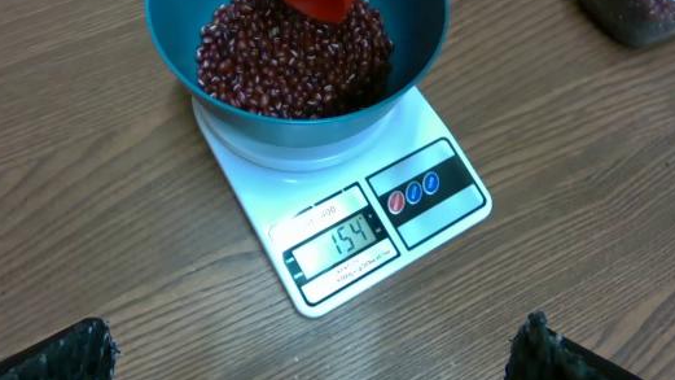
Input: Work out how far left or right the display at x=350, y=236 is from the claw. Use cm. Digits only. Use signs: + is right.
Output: 2.0
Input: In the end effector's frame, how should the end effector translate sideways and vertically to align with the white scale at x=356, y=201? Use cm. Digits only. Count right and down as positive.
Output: [2.5, 5.3]
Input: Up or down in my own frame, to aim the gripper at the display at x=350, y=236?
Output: down
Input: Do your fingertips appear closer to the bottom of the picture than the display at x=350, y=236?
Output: yes
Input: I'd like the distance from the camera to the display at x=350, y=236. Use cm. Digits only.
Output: 26.9
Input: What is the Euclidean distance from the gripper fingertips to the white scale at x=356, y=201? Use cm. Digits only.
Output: 18.4
